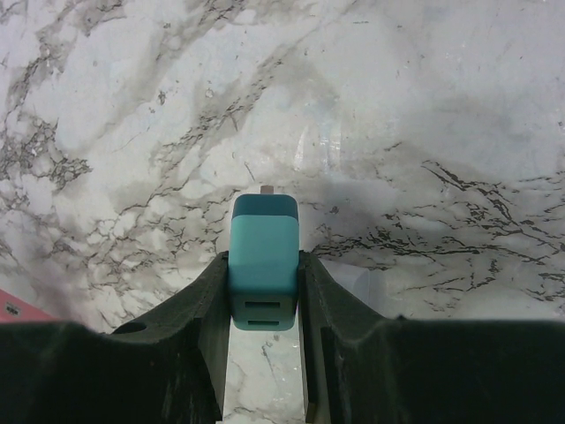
How far off is the teal plug from the hand's fingertips? Around 2.3 centimeters, I'd say.
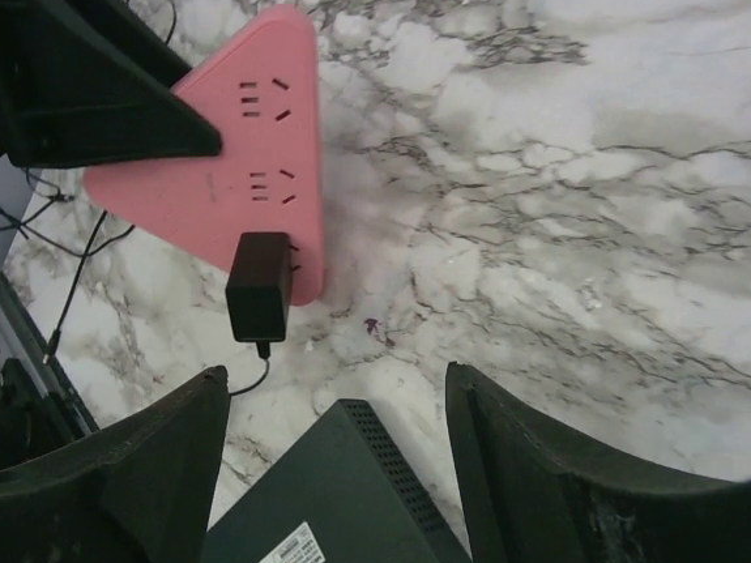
How far off is the plug seen at (257, 290) from the hand's fingertips? Around 9.4 centimeters, I'd say.
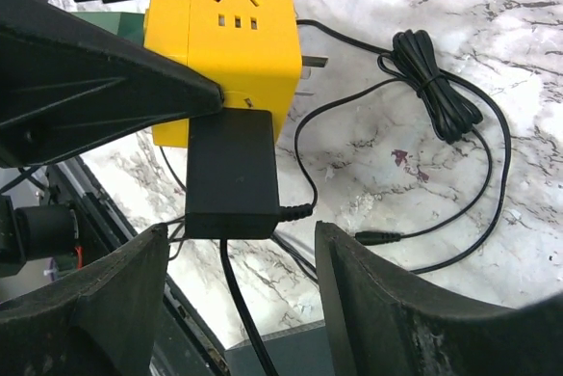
How far off is the yellow cube socket from the hand's fingertips? Around 8.2 centimeters, I'd say.
